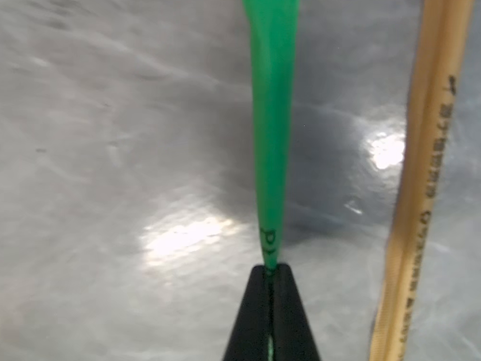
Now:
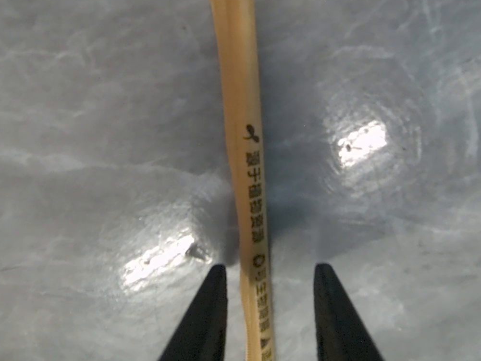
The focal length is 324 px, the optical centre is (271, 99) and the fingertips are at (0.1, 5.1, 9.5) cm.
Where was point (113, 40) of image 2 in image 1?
out of view
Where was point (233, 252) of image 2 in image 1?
[387, 207]
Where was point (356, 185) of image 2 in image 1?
out of view
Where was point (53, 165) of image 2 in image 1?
[237, 94]
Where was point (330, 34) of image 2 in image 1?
out of view
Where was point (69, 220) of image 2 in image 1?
[240, 151]
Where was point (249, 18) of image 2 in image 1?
out of view
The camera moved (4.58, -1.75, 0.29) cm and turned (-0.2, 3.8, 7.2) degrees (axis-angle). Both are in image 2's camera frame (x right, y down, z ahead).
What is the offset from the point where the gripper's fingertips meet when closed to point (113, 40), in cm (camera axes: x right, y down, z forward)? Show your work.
Match in image 1: out of view, so can't triangulate
Depth by eye: about 8.4 cm
Right of the camera = (x - centre x) * depth / focal length = (113 - 271) * 8.4 / 324 = -4.1 cm
Down from the camera = (y - centre y) * depth / focal length = (40 - 99) * 8.4 / 324 = -1.5 cm
From the fingertips = (right, down, depth) - fingertips = (-4.1, -1.5, 8.4) - (0.1, 5.1, 9.5) = (-4.2, -6.6, -1.1) cm
Would closing now pinch that exact spot? no
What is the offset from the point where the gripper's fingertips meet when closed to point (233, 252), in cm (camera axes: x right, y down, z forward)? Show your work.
Match in image 1: (387, 207)
Lens distortion: small
Corrected for the turn = (387, 207) rotated by (0.2, -3.8, -7.2) degrees = (375, 190)
Disparity in x = 375 - 233 = 142 px
Pixels from centre = 375 - 271 = 104 px
Depth = (focal length * move right - pixels from centre * move ahead) / disparity = (324 * 4.58 - 104 * 0.29) / 142 = (1483.92 - 30.16) / 142 = 1453.76 / 142 = 10.2 cm
Right of the camera: about -1.2 cm
Down from the camera: about 4.5 cm
From the fingertips = (right, down, depth) - fingertips = (-1.2, 4.5, 10.2) - (0.1, 5.1, 9.5) = (-1.3, -0.6, 0.7) cm
Would closing now pinch that exact spot? maybe
